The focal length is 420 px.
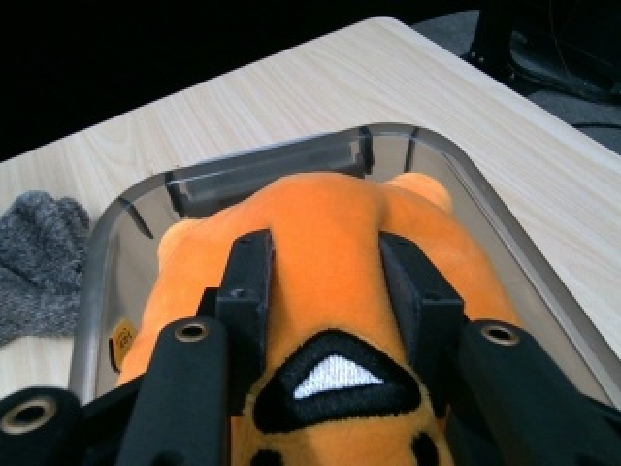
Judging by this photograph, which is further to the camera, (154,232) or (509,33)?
(509,33)

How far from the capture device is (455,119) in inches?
15.71

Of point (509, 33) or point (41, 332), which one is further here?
point (509, 33)

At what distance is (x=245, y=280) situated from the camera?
78 mm

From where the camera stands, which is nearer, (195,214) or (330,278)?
(330,278)

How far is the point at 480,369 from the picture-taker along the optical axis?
65 mm

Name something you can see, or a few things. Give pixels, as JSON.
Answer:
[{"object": "orange plush toy", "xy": [325, 224]}, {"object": "clear container", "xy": [538, 292]}]

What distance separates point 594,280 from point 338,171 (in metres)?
0.198

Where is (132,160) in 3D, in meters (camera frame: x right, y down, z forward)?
(-0.172, -0.071, 0.397)

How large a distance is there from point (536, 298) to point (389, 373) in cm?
9.3

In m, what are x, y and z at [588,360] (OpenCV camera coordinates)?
(0.081, 0.037, 0.129)

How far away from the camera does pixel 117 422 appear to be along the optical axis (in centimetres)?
6.5

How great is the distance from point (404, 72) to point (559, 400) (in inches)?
17.35

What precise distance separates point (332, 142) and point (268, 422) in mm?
153

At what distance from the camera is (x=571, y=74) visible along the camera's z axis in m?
1.458

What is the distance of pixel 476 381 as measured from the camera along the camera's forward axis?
0.065m

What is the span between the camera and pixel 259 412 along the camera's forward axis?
7.3cm

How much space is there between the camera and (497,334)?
73 mm
